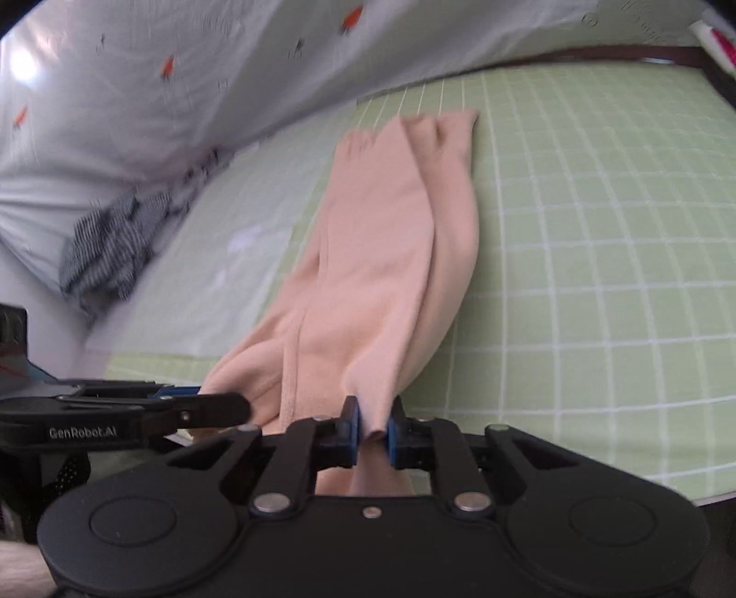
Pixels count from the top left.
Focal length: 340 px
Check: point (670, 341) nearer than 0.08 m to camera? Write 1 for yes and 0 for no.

0

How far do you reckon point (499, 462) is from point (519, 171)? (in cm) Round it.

33

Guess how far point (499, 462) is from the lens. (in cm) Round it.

8

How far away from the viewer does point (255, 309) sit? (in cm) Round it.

37

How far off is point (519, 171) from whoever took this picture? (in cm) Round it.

31

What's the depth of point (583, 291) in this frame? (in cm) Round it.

22

